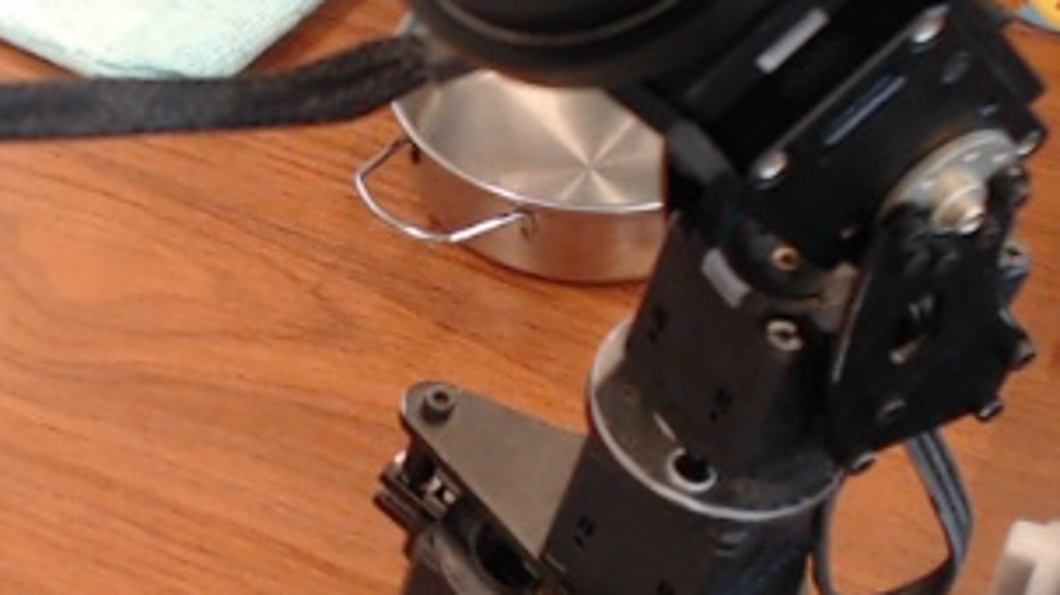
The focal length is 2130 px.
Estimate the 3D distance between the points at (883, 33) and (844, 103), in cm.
0.9
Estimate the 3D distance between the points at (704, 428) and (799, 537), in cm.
5.6
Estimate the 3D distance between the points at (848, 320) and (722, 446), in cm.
3.7
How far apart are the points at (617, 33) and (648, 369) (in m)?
0.114
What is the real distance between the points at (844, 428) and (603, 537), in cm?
5.6
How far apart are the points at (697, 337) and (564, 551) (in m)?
0.058
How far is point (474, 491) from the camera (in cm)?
35.6
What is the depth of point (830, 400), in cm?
28.6
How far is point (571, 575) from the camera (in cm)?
34.4
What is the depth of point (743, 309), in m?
0.287
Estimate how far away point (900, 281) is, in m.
0.264
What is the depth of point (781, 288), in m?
0.286
